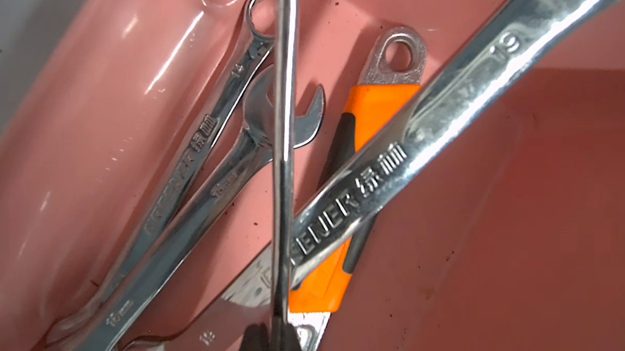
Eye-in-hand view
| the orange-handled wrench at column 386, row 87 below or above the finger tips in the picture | Above |
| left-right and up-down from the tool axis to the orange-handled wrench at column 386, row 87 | Right 4.7 centimetres / up 4.2 centimetres |
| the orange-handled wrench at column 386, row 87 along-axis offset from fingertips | 7.5 centimetres |
